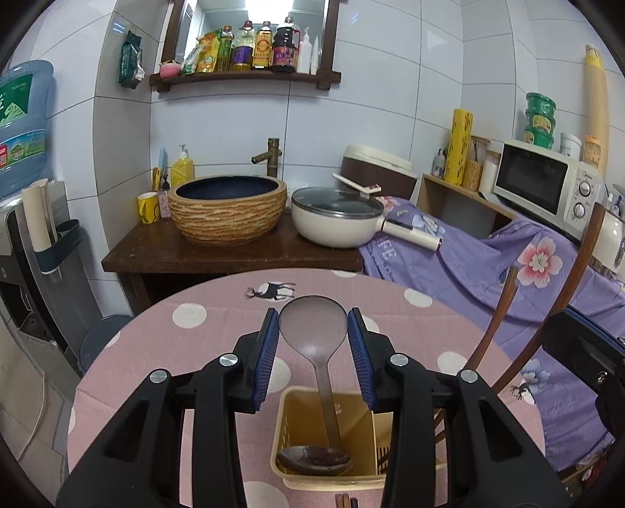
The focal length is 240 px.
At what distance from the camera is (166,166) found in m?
0.826

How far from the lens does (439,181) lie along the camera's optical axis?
97.4 cm

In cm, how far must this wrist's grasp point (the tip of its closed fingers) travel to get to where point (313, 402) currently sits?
8.5

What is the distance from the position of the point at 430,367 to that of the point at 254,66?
101.3cm

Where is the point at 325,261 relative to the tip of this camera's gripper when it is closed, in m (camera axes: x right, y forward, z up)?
(0.035, 0.507, 0.011)

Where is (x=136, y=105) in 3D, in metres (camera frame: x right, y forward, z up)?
(-0.651, 0.582, 0.543)

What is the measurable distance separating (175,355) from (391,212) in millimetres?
689

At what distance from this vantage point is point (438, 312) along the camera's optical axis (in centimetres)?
46.7

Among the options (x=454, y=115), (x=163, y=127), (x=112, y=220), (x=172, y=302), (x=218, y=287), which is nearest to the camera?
(x=172, y=302)

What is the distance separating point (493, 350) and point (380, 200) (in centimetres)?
60.2

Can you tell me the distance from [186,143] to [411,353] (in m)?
1.028

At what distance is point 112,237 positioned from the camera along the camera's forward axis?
57.7 centimetres

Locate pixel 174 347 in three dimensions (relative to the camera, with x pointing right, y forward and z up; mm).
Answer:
(-230, 331, -158)

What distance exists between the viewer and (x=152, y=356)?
0.302 metres

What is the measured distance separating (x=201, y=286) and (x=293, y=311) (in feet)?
1.415

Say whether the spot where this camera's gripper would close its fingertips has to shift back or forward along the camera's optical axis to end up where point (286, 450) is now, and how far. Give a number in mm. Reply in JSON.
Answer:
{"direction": "back", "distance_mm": 25}

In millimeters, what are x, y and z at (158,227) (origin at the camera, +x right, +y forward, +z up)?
(-553, 731, 88)

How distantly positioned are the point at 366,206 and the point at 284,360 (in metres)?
0.488

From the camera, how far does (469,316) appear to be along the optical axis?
1.837 ft

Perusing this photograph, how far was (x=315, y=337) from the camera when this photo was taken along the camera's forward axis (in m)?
0.118

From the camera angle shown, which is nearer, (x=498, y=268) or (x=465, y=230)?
(x=498, y=268)

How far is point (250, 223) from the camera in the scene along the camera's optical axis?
0.619 meters

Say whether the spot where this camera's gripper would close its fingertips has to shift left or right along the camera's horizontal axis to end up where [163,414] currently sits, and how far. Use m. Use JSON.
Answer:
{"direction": "left", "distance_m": 0.044}

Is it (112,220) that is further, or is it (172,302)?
(112,220)

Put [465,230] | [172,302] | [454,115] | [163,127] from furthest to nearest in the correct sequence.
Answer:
[465,230], [454,115], [163,127], [172,302]

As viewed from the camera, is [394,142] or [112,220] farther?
[394,142]

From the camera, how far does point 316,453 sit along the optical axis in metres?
0.100
